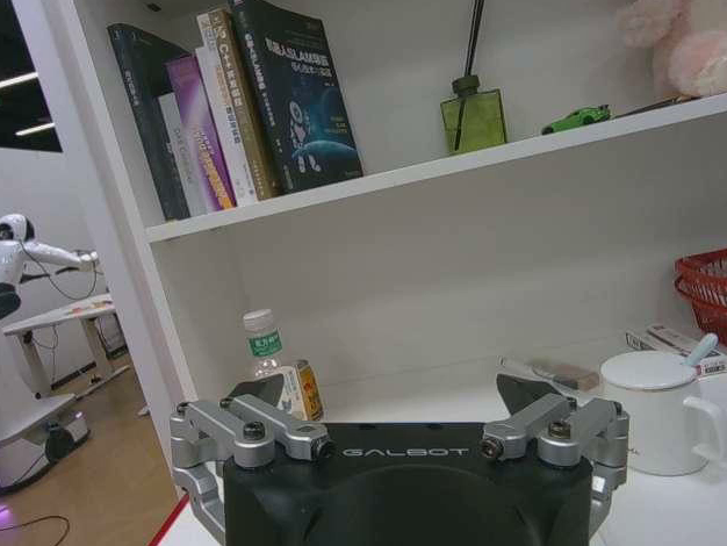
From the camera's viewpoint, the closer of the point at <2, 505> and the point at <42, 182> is the point at <2, 505>.
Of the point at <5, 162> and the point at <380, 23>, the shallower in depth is the point at <380, 23>.
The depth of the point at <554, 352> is 74 centimeters.
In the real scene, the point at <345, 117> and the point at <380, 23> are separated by 15 centimeters, point to point.
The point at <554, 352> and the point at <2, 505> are 270 centimeters apart.
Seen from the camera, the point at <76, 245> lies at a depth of 446 centimeters.
